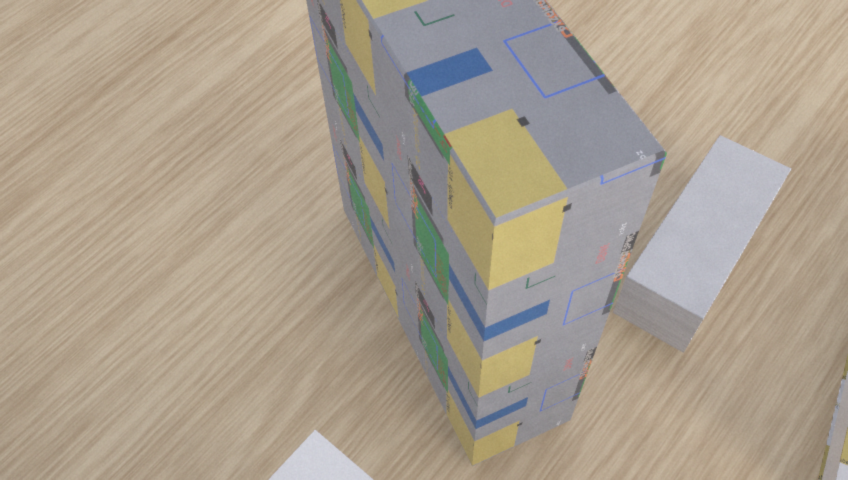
| depth at the box at (x=486, y=195) (cm) | 22.0 |
| distance from camera to the block at (x=699, y=242) (cm) | 41.0 |
| depth to the spot at pixel (x=370, y=158) (cm) | 34.0 |
| the spot at pixel (x=465, y=302) camera distance (cm) | 28.0 |
